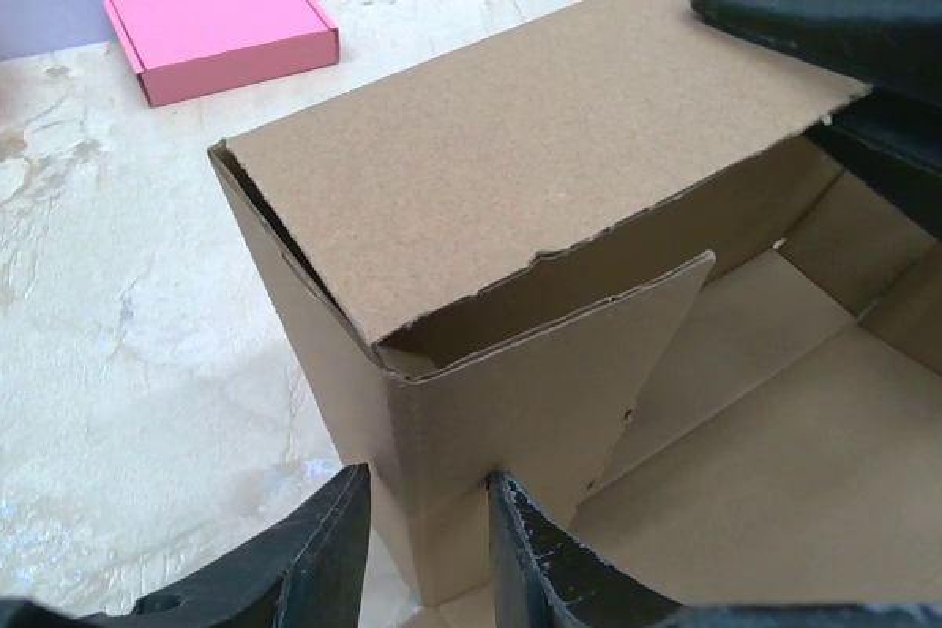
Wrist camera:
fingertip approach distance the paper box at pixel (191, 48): 33 cm
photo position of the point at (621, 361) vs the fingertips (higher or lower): Higher
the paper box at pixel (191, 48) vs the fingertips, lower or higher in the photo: Higher
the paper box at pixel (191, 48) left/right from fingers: Left by 16 cm
